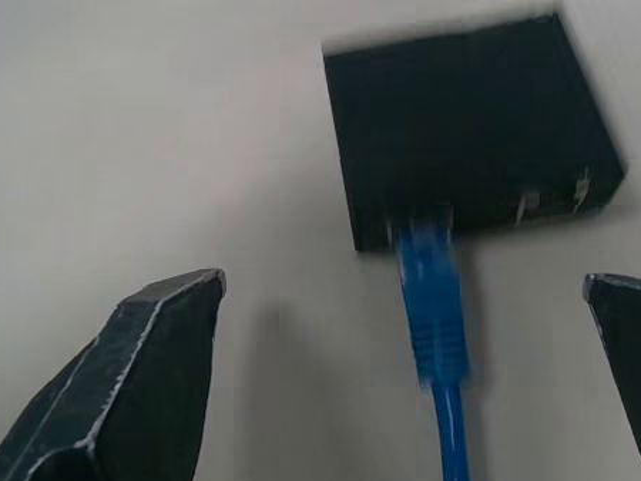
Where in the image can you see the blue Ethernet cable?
[436,320]

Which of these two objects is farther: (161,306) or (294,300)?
(294,300)

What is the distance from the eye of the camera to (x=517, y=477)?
9.7 centimetres

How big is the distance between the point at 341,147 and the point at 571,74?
0.052m

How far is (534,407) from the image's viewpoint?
10.1 centimetres

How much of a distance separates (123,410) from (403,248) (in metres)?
0.062

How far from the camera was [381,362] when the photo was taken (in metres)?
0.111

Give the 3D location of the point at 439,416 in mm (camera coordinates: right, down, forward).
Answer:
(21, 31, 100)

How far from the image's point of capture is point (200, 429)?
84mm

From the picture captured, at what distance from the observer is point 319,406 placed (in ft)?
0.355

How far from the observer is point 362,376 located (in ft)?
0.360

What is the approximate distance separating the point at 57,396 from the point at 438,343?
6.3 cm

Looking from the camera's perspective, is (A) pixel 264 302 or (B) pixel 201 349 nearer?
(B) pixel 201 349

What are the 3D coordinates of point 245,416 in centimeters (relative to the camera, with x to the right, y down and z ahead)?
(-1.4, 3.3, 10.8)

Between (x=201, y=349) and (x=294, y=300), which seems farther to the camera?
(x=294, y=300)

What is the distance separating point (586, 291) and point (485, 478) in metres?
0.039

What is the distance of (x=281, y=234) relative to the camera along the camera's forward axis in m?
0.124

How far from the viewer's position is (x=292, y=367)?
0.112 meters
